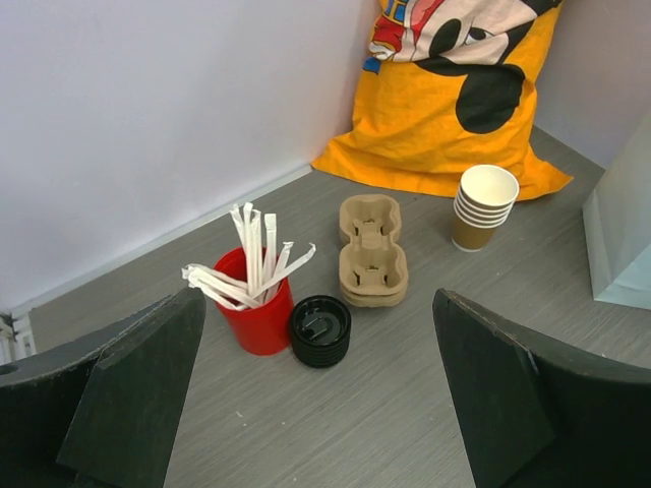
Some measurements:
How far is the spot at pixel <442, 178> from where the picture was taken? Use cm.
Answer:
around 81.1 cm
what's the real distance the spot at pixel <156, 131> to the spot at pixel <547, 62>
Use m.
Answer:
around 0.828 m
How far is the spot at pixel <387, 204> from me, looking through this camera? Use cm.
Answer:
around 72.0 cm
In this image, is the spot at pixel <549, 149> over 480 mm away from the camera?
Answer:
yes
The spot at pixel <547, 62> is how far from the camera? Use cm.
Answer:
around 87.2 cm
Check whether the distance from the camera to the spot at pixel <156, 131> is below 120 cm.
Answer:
yes
